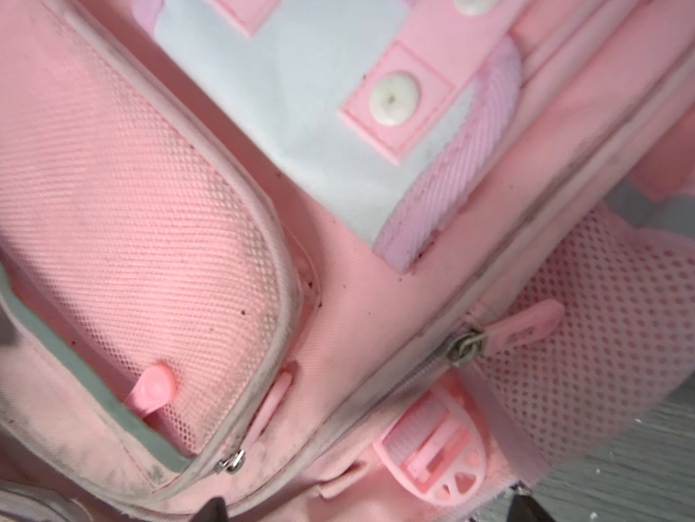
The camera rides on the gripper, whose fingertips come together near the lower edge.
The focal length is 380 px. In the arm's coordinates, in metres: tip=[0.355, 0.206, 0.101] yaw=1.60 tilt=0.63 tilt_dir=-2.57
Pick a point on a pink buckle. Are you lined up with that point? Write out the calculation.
Pink buckle: pixel (430, 449)
Going straight down, the gripper lands at: (406, 465)
Gap right in the picture: about 0.008 m
Gap up in the picture: about 0.004 m
Picture right, in the arm's axes = (cos(yaw), sin(yaw)) = (cos(1.60), sin(1.60)) = (-0.029, 1.000)
Picture up, in the arm's axes = (-sin(yaw), cos(yaw)) = (-1.000, -0.029)
Move = gap right * picture right + gap up * picture up = 0.008 * (-0.029, 1.000) + 0.004 * (-1.000, -0.029) = (-0.004, 0.008) m
Target = tip + move = (0.355, 0.206) + (-0.004, 0.008) = (0.351, 0.214) m
Distance to move = sqrt((-0.004)^2 + 0.008^2) = 0.009 m
Lined up (within 0.02 m)? 0.009 < 0.02, so yes
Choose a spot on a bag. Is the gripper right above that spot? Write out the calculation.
Bag: pixel (237, 308)
Going straight down, the gripper lands at: (406, 465)
Gap right in the picture: about -0.047 m
Gap up in the picture: about 0.049 m
Picture right, in the arm's axes = (cos(yaw), sin(yaw)) = (cos(1.60), sin(1.60)) = (-0.029, 1.000)
Picture up, in the arm's axes = (-sin(yaw), cos(yaw)) = (-1.000, -0.029)
Move = gap right * picture right + gap up * picture up = -0.047 * (-0.029, 1.000) + 0.049 * (-1.000, -0.029) = (-0.048, -0.048) m
Target = tip + move = (0.355, 0.206) + (-0.048, -0.048) = (0.307, 0.158) m
Distance to move = sqrt((-0.048)^2 + (-0.048)^2) = 0.068 m
Lined up (within 0.02 m)? 0.068 >= 0.02, so no
